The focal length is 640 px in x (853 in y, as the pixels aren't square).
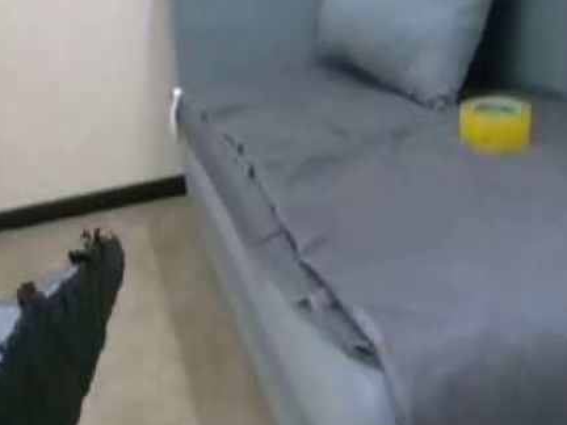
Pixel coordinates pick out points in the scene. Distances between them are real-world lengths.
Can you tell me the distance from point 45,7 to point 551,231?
1.493 m

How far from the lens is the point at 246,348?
116.5 cm

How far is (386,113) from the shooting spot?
1.227 metres

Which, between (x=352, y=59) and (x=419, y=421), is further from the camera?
(x=352, y=59)

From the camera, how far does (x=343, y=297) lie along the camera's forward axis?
647 millimetres

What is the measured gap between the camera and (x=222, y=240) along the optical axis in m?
1.162

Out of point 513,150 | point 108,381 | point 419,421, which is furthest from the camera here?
point 108,381

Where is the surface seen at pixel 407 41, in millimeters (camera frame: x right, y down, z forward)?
(254, -260, 1297)

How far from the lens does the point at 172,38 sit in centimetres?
181.1

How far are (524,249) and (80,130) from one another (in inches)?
57.79

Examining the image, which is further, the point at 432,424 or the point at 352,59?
the point at 352,59

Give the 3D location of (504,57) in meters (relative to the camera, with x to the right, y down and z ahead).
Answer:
(0.477, -0.251, 1.356)

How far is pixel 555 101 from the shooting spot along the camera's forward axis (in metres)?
1.203

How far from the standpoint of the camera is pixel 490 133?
1.025 m

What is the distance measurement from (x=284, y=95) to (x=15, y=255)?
2.705 ft

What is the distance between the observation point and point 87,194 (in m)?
1.924

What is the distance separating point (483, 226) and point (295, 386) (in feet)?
0.904

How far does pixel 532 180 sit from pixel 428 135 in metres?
0.234

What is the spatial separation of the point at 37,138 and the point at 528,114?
136.6 cm

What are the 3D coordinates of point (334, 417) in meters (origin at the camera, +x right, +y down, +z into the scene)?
(0.049, 0.147, 0.600)

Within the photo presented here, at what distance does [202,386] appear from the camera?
46.22 inches

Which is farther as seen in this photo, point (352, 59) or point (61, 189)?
point (61, 189)

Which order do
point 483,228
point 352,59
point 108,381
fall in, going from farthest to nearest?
point 352,59 → point 108,381 → point 483,228
